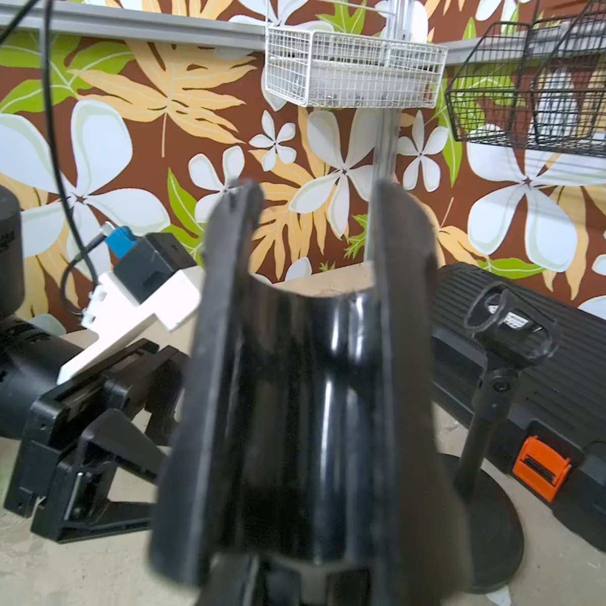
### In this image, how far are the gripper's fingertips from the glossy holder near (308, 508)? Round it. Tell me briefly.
The separation between the fingertips and the glossy holder near (308, 508) measures 0.04 m.

